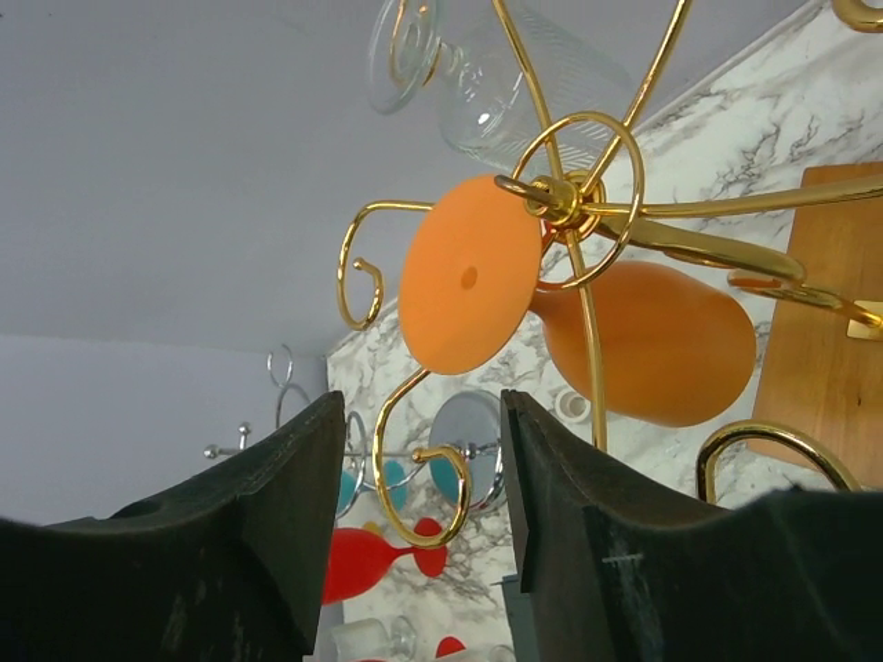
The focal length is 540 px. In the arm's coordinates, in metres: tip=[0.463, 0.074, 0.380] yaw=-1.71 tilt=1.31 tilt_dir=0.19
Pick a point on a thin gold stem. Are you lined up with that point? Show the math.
Thin gold stem: pixel (393, 206)
Spot straight below the gripper: (847, 448)
Gap right in the picture ~ -0.057 m
Gap up in the picture ~ 0.096 m
Picture right, in the arm's axes = (cos(yaw), sin(yaw)) = (cos(-1.71), sin(-1.71)) = (-0.139, -0.990)
Picture up, in the arm's axes = (-sin(yaw), cos(yaw)) = (0.990, -0.139)
Move = gap right * picture right + gap up * picture up = -0.057 * (-0.139, -0.990) + 0.096 * (0.990, -0.139) = (0.103, 0.043) m
Target = tip + move = (0.463, 0.074) + (0.103, 0.043) = (0.566, 0.117) m
Distance to move = sqrt(0.103**2 + 0.043**2) = 0.112 m
Lined up (within 0.02 m)? 0.112 >= 0.02, so no
